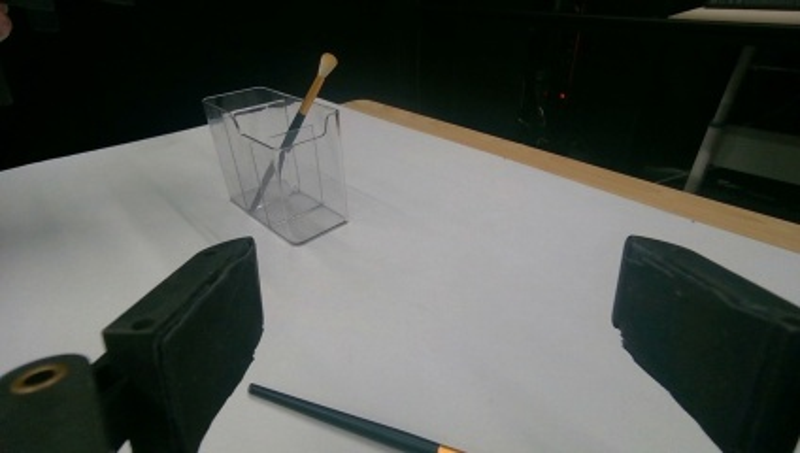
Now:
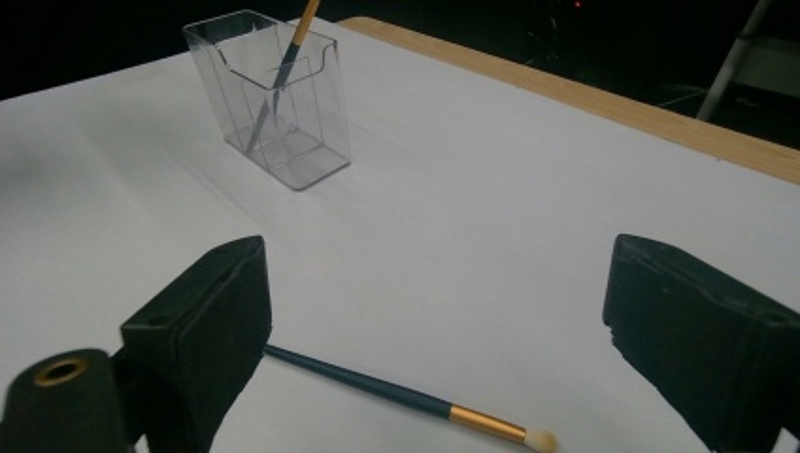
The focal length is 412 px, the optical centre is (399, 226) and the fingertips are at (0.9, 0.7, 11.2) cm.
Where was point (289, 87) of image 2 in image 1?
[294, 150]
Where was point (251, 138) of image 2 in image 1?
[256, 198]
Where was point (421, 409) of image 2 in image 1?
[407, 450]
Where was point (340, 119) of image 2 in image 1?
[339, 183]
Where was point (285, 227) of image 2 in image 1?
[282, 278]
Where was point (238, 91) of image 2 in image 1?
[247, 153]
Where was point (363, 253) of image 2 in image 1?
[355, 301]
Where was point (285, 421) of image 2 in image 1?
out of view
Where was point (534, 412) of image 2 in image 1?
[523, 452]
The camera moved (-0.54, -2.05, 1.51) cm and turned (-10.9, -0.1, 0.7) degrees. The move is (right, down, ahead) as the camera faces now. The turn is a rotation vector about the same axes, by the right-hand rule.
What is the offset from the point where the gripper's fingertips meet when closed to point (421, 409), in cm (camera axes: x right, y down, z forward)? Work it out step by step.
Same point in image 1: (407, 450)
Lens distortion: small
With the camera's turn undone = (407, 450) rotated by (10.9, 0.1, -0.7) degrees = (409, 357)
Shift in y = 357 - 409 = -52 px
Pixels from centre = 357 - 226 = 131 px
Depth = (focal length * move down - pixels from centre * move ahead) / shift = (412 * (-2.05) - 131 * 1.51) / (-52) = (-844.6 - 197.81) / (-52) = -1042.41 / (-52) = 20.0 cm
Right of the camera = (x - centre x) * depth / focal length = (421 - 399) * 20.0 / 412 = 1.1 cm
Down from the camera = (y - centre y) * depth / focal length = (409 - 226) * 20.0 / 412 = 8.9 cm
From the fingertips = (right, down, depth) - fingertips = (1.1, 8.9, 20.0) - (0.9, 0.7, 11.2) = (0.2, 8.2, 8.8) cm
Would the fingertips close on that exact spot? no
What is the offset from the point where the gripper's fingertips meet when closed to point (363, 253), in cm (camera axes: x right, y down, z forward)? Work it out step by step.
Same point in image 1: (355, 301)
Lens distortion: small
With the camera's turn undone = (355, 301) rotated by (10.9, 0.1, -0.7) degrees = (357, 222)
Shift in y = 222 - 253 = -31 px
Pixels from centre = 222 - 226 = -4 px
Depth = (focal length * move down - pixels from centre * move ahead) / shift = (412 * (-2.05) - (-4) * 1.51) / (-31) = (-844.6 - (-6.04)) / (-31) = -838.56 / (-31) = 27.1 cm
Right of the camera = (x - centre x) * depth / focal length = (363 - 399) * 27.1 / 412 = -2.4 cm
Down from the camera = (y - centre y) * depth / focal length = (253 - 226) * 27.1 / 412 = 1.8 cm
From the fingertips = (right, down, depth) - fingertips = (-2.4, 1.8, 27.1) - (0.9, 0.7, 11.2) = (-3.3, 1.1, 15.9) cm
Would the fingertips close on that exact spot? no
